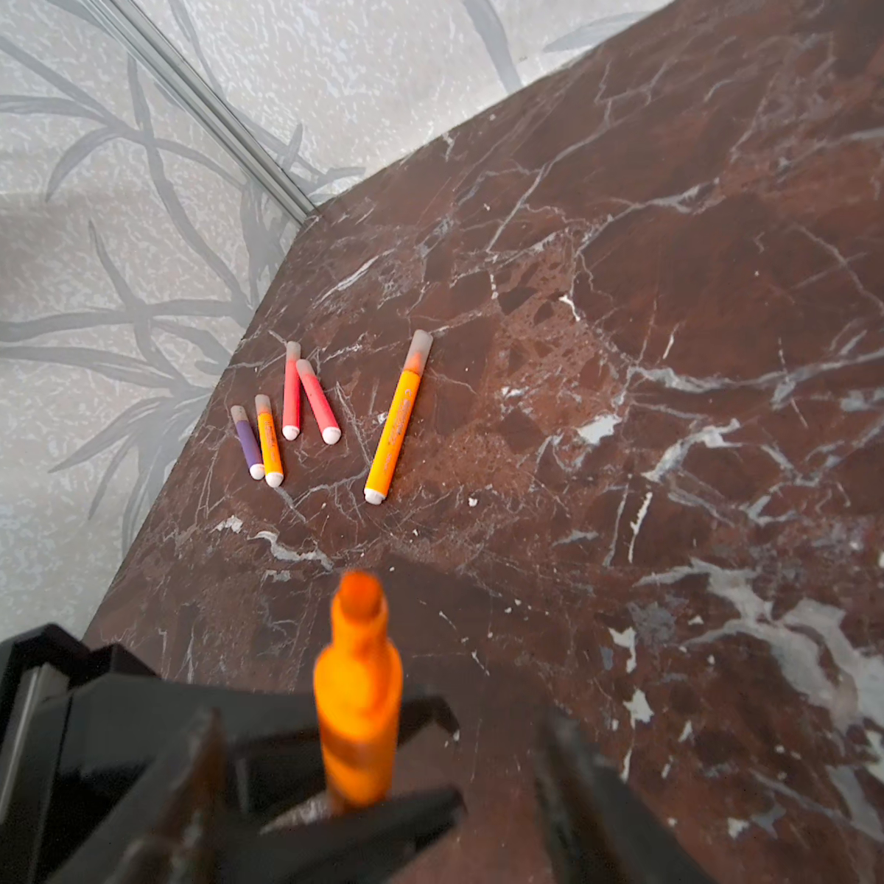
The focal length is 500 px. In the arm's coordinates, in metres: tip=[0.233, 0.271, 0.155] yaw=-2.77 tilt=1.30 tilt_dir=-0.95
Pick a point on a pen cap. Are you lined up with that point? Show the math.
Pen cap: pixel (418, 351)
Going straight down, the gripper lands at: (367, 730)
Gap right in the image ≈ -0.061 m (measured in the arm's xy plane; from this camera angle, the point appears right of the landing spot)
Gap up in the image ≈ 0.281 m
Image right, in the arm's axes = (cos(yaw), sin(yaw)) = (cos(-2.77), sin(-2.77)) = (-0.932, -0.363)
Image up, in the arm's axes = (-sin(yaw), cos(yaw)) = (0.363, -0.932)
Move = gap right × image right + gap up × image up = -0.061 × (-0.932, -0.363) + 0.281 × (0.363, -0.932) = (0.159, -0.240) m
New position = tip + move = (0.233, 0.271) + (0.159, -0.240) = (0.392, 0.031) m
Length of the move = √(0.159² + (-0.240)²) = 0.288 m
Lined up (within 0.02 m)? 0.288 ≥ 0.02, so no
